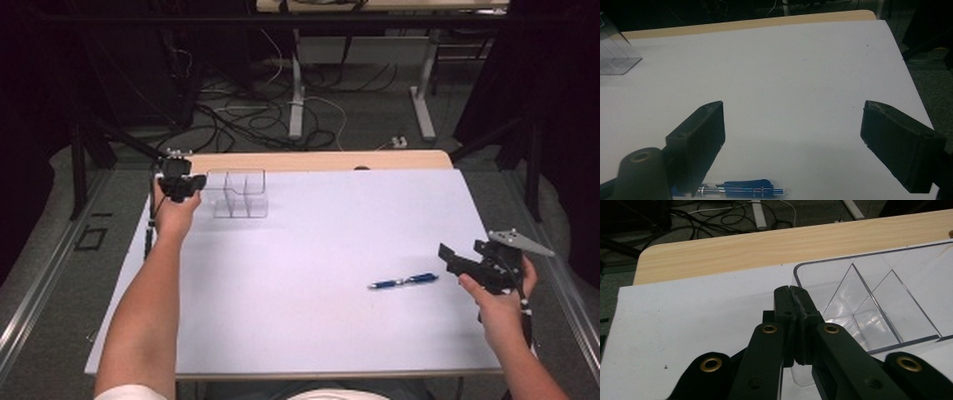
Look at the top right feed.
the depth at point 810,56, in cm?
29.4 centimetres
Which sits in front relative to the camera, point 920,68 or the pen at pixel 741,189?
the pen at pixel 741,189
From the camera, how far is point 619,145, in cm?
24.0 centimetres
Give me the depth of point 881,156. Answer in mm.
84 millimetres
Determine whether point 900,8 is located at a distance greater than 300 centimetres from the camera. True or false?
false
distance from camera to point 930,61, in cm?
112.4 centimetres
